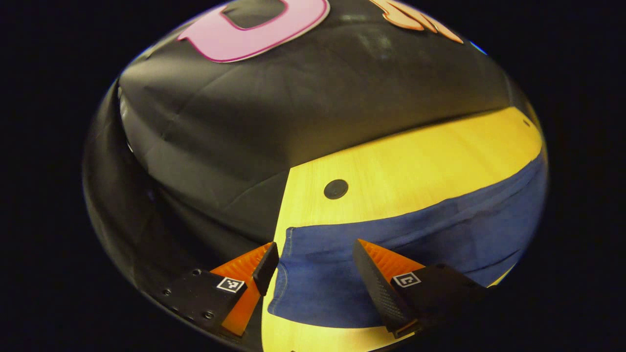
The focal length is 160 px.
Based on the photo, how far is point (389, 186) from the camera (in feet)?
0.741

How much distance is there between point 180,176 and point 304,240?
15.86 inches

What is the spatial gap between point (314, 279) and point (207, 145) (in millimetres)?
365

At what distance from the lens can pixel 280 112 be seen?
0.832ft

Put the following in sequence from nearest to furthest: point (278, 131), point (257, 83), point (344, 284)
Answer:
point (344, 284) → point (257, 83) → point (278, 131)

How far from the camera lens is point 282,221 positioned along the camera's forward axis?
274 mm

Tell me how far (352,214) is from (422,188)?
0.386 ft

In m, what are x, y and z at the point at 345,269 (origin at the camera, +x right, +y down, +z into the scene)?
(0.040, 0.127, 0.159)

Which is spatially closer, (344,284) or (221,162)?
(344,284)

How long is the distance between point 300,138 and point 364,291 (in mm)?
315

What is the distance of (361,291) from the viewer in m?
0.129

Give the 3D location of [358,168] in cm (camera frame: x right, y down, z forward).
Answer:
(8.7, -2.2, 28.6)

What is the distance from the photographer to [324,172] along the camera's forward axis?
0.323 metres

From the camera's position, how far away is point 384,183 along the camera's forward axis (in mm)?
234

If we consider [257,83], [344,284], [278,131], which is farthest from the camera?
[278,131]

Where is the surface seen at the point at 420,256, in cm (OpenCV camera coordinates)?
(12.4, 10.2, 12.6)

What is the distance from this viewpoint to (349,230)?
7.88 inches

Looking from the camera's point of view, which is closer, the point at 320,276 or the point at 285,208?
the point at 320,276

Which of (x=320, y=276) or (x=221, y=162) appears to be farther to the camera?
(x=221, y=162)

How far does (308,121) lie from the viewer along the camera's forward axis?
27.5 centimetres

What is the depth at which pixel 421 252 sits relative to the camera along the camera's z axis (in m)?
0.130

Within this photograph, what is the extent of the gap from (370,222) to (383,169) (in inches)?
4.54
